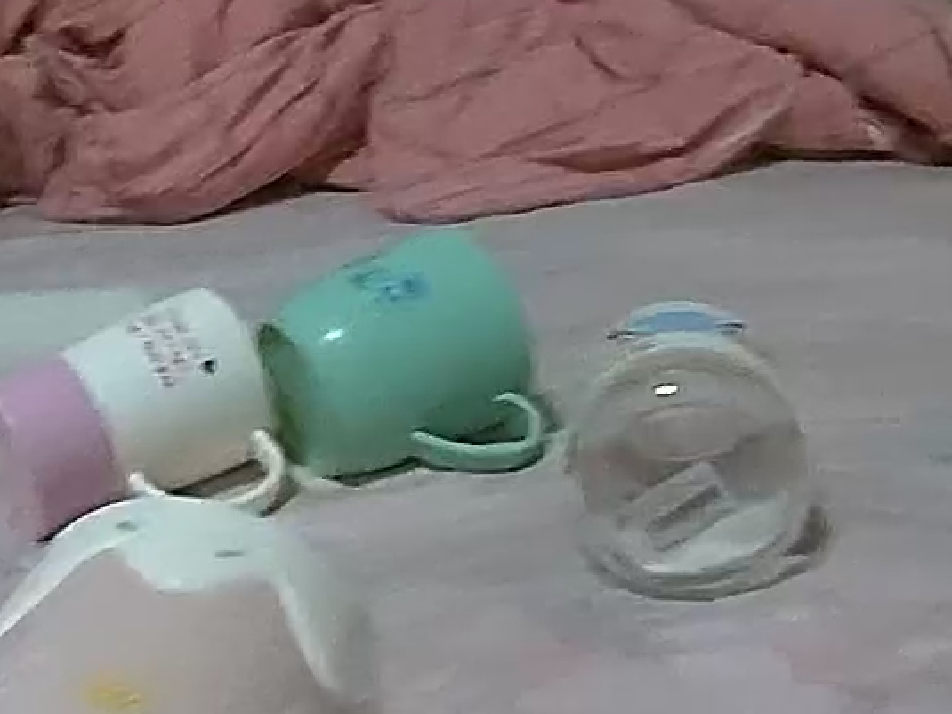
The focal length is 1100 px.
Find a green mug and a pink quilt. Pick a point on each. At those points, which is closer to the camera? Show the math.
Green mug: pixel (399, 357), depth ≈ 43.2 cm
Pink quilt: pixel (438, 84), depth ≈ 108.9 cm
Comparison: 43.2 < 108.9
Answer: green mug
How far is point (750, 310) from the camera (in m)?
0.636
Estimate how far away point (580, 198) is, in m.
1.008
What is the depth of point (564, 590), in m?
0.346
